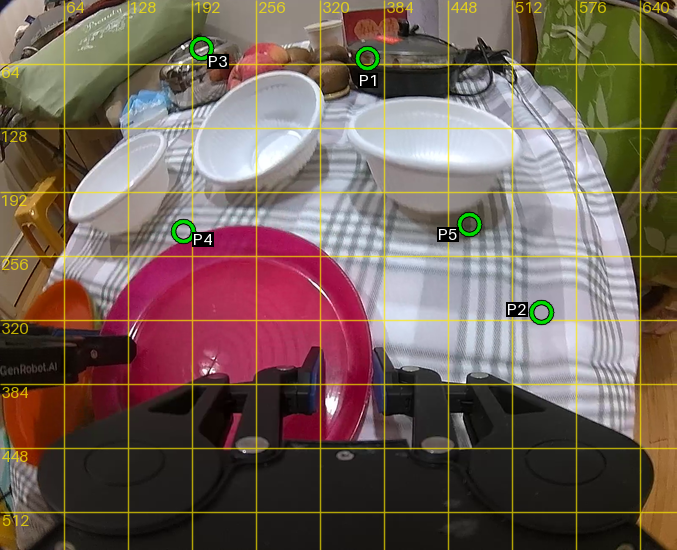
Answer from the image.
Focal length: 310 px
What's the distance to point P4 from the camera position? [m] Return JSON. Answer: {"estimate_m": 0.266}
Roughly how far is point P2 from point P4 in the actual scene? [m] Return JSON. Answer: {"estimate_m": 0.303}
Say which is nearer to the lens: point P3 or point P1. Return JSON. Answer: {"estimate": "point P1"}
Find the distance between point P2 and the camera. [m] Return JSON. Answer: {"estimate_m": 0.183}
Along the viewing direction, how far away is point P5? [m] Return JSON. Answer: {"estimate_m": 0.228}
